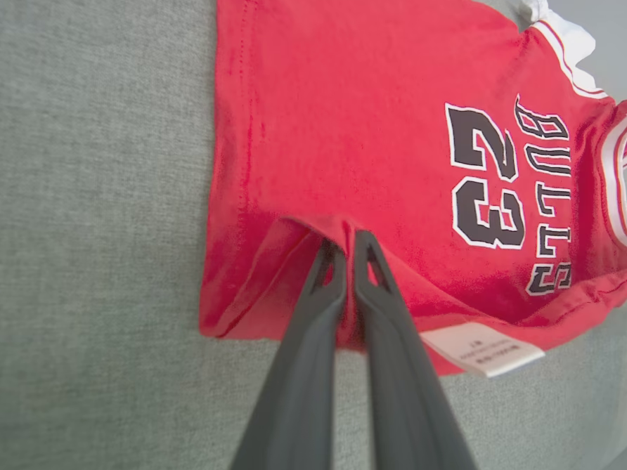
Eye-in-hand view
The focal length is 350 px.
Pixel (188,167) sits 14.1 cm from the camera.
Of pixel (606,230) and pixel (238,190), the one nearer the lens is pixel (238,190).
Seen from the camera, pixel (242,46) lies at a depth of 15.2 cm.
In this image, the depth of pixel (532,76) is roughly 26.5 cm.
